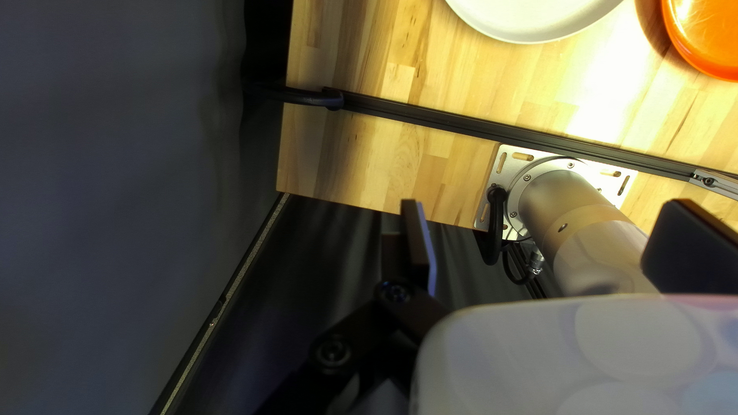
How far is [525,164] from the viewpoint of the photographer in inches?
21.34

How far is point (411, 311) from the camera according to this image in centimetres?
9.7

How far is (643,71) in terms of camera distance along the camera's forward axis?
0.49 m

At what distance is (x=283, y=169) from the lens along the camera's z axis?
22.26 inches

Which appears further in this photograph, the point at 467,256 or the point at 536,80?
the point at 467,256

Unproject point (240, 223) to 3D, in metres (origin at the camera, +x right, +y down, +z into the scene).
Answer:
(-0.245, 0.030, 0.781)

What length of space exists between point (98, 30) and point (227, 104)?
0.909 feet

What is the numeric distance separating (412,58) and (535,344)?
47.2 cm

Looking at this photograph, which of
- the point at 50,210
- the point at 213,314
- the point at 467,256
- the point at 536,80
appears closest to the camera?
the point at 50,210

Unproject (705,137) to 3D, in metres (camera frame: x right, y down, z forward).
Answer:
(0.420, -0.087, 0.517)

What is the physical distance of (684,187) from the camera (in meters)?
0.54

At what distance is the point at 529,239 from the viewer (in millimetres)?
566

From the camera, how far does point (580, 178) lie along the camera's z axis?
1.618 ft

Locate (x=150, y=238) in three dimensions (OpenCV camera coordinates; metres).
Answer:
(-0.253, 0.036, 0.475)

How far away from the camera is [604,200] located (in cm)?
42.8

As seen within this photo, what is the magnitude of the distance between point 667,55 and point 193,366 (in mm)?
780

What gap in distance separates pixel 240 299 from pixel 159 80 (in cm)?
47.4

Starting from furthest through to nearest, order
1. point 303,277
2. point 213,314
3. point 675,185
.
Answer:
point 303,277 > point 213,314 > point 675,185

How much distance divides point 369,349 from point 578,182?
45.1 centimetres

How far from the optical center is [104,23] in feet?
1.09

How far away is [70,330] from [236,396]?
1.047ft

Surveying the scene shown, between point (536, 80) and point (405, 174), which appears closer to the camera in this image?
point (536, 80)
